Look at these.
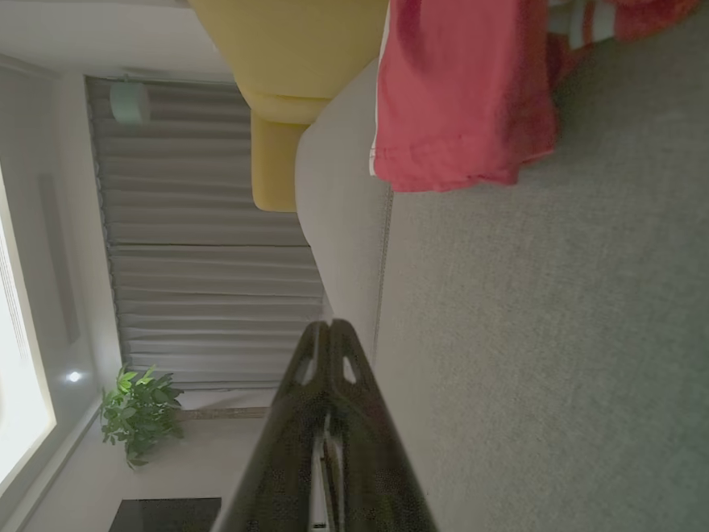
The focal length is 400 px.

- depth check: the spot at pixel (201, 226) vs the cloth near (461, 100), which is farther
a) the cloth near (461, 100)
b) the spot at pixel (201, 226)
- b) the spot at pixel (201, 226)
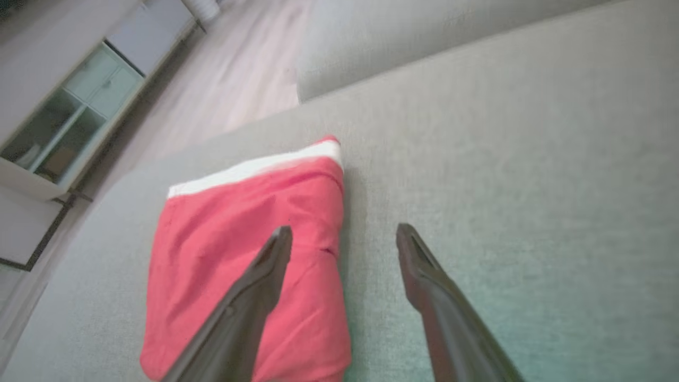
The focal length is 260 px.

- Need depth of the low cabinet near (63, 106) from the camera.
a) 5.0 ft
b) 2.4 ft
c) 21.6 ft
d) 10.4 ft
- a) 5.0 ft
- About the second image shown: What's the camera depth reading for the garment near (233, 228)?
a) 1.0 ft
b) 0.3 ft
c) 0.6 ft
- c) 0.6 ft
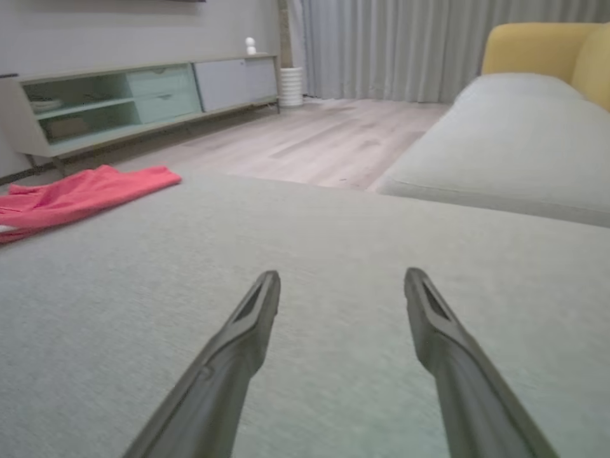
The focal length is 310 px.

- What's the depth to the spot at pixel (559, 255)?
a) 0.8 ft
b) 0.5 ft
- a) 0.8 ft
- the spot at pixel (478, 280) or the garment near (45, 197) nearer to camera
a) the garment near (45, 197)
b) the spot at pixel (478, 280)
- b) the spot at pixel (478, 280)
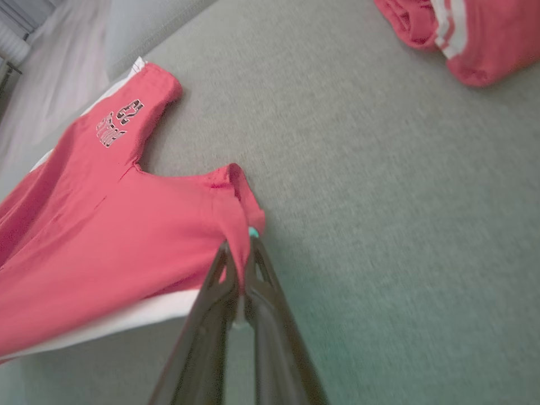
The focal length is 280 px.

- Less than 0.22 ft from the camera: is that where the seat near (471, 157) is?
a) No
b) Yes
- a) No
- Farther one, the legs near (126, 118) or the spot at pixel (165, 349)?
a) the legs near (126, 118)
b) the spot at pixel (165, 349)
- a) the legs near (126, 118)
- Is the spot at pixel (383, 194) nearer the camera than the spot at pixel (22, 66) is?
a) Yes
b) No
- a) Yes
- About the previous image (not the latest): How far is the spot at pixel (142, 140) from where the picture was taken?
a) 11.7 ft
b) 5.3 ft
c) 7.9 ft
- c) 7.9 ft
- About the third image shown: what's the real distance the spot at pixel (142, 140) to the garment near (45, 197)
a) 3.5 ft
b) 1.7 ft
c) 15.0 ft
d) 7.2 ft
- d) 7.2 ft
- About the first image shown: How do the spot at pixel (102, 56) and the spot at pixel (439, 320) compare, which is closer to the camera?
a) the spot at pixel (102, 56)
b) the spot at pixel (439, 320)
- b) the spot at pixel (439, 320)
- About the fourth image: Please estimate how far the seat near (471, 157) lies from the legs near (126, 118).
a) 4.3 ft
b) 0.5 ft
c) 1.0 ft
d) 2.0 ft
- c) 1.0 ft
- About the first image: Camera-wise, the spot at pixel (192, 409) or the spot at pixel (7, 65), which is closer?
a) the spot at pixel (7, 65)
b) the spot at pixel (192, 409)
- a) the spot at pixel (7, 65)
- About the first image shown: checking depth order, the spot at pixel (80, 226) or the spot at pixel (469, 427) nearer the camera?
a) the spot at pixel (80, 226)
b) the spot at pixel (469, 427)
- b) the spot at pixel (469, 427)
